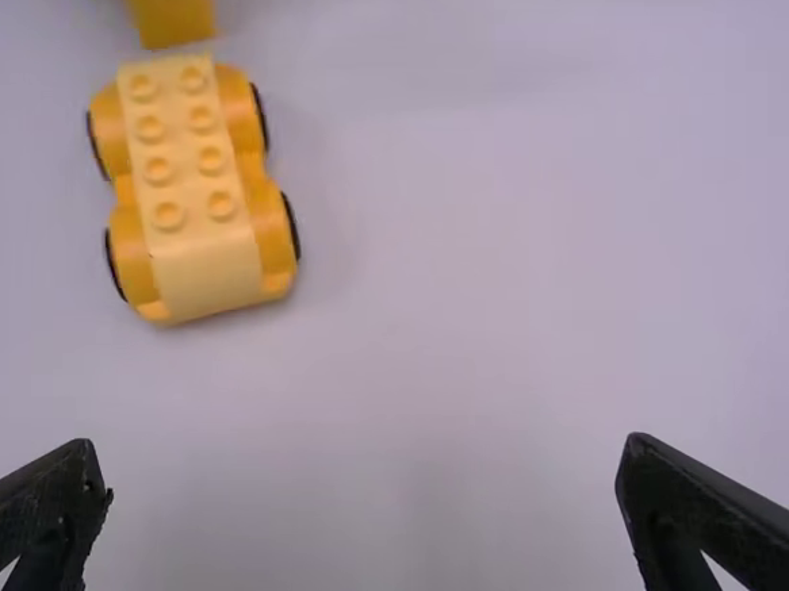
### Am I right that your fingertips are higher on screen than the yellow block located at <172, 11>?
no

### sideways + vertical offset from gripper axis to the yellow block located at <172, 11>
7.7 cm left and 7.5 cm up

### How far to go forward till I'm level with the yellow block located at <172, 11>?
17.1 cm

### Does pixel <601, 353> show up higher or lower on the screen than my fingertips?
higher

